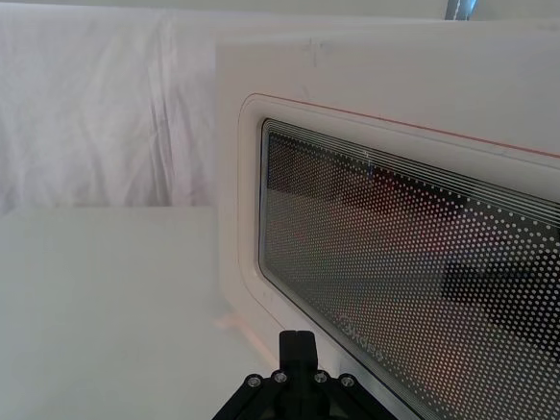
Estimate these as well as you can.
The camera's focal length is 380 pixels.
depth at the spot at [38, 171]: 64.1 cm.
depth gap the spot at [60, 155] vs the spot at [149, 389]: 34.6 cm.
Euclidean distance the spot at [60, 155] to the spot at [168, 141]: 18.4 cm.
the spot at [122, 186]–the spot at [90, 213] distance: 9.5 cm.
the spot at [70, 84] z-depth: 59.8 cm.
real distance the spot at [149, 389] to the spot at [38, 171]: 51.4 cm.
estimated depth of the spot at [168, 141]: 65.2 cm.
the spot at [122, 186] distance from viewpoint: 66.9 cm.
